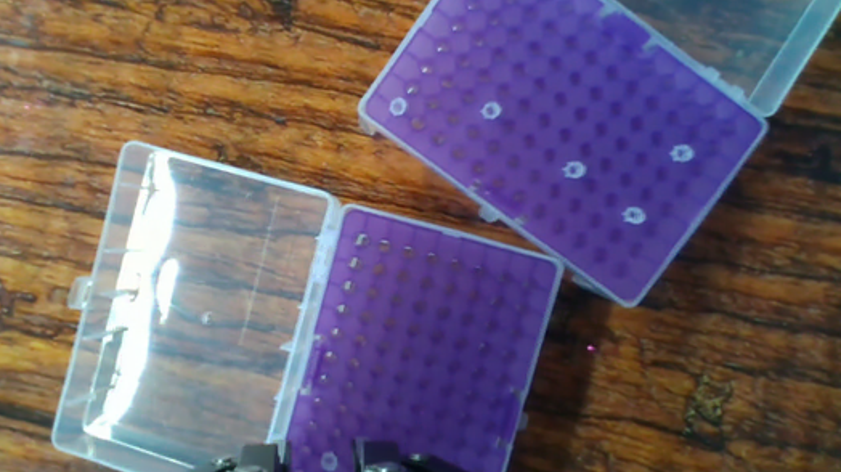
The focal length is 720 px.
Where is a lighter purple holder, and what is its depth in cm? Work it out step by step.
Location: (536, 93)
Edge pixels: (423, 15), (700, 220)
Size in pixels = sqrt((700 - 423)**2 + (220 - 15)**2) = 345 px
Actual size ~ 12.1 cm
Distance from the camera = focal length * actual size / size in pixels = 720 * 12.1 / 345 = 25.3 cm
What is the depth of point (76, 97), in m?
0.299
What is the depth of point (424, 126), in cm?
25.6
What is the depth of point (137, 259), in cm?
30.2
